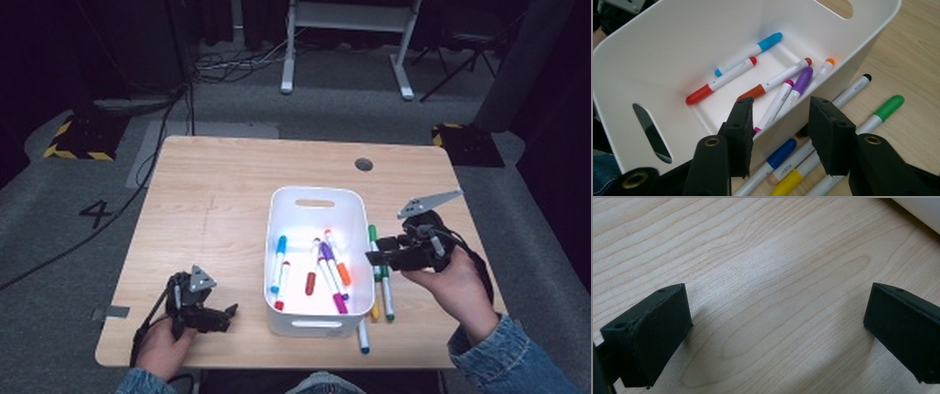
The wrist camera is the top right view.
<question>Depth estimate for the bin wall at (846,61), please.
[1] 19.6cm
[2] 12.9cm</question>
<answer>2</answer>
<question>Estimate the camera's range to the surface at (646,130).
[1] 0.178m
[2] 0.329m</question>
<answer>1</answer>
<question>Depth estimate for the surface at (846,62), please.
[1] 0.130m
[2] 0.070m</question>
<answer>1</answer>
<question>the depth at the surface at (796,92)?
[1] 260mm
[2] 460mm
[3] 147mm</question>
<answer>1</answer>
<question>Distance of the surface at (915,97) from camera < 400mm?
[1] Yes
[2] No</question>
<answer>1</answer>
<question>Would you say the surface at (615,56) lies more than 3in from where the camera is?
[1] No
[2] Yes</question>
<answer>2</answer>
